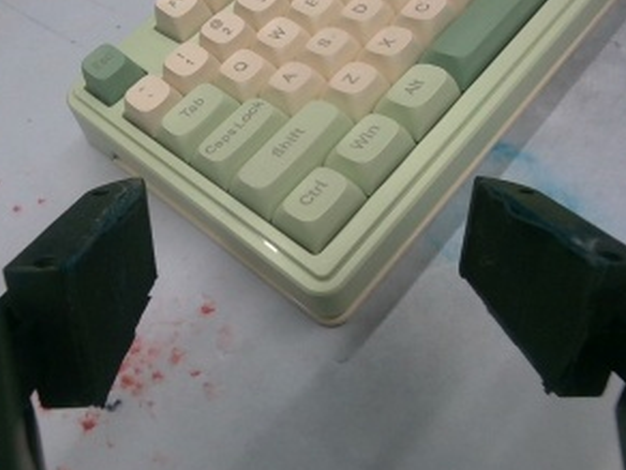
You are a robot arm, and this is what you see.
From where the camera is, is the keyboard at (x=346, y=110) the more distant one compared to the spot at (x=20, y=338)? Write 1 for yes and 0 for no. 1
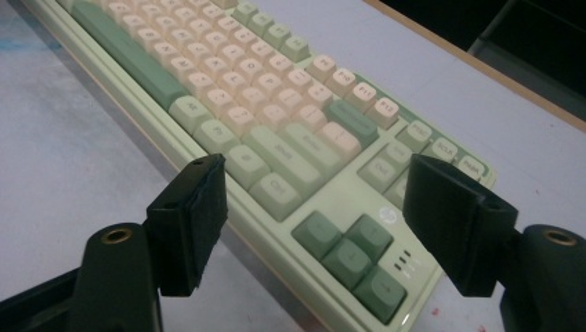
From where the camera is, is the arrow keys at (x=350, y=255) the more distant one compared to the spot at (x=545, y=231)? Write 1 for yes and 0 for no. 1
